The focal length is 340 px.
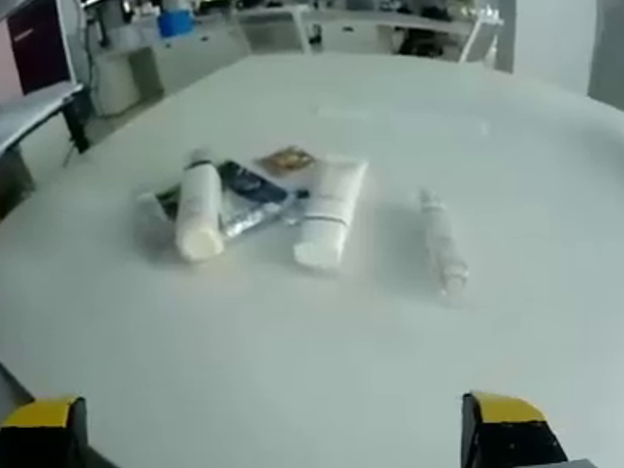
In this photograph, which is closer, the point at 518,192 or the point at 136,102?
the point at 518,192

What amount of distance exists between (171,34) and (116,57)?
2.859ft

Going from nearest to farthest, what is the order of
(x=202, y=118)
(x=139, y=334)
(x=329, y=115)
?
(x=139, y=334) < (x=329, y=115) < (x=202, y=118)

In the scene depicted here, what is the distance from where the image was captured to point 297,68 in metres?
0.886

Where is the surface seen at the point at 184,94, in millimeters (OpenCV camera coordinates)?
(-321, -369, 795)

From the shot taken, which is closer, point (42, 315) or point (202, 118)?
point (42, 315)

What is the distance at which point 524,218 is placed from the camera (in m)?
0.330

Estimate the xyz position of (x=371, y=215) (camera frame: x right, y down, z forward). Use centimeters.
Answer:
(6.1, -1.9, 34.6)

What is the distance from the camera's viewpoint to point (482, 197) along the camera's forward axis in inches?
14.18

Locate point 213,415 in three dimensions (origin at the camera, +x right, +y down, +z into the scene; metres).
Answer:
(-0.062, 0.118, 0.194)

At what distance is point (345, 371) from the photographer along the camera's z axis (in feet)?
0.713

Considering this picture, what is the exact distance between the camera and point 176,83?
2.647m

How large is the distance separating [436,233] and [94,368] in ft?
1.003

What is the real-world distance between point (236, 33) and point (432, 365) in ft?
8.765

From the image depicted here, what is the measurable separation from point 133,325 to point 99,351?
38 mm

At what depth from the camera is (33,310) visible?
0.266 metres

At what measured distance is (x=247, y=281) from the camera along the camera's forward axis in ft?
0.940

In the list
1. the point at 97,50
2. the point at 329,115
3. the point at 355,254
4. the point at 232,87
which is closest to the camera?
the point at 355,254

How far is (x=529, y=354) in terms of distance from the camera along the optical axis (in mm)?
211

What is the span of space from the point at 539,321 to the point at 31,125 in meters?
0.745

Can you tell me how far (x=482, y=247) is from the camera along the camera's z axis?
299 millimetres

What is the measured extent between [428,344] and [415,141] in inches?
13.09

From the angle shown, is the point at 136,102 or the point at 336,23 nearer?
the point at 336,23
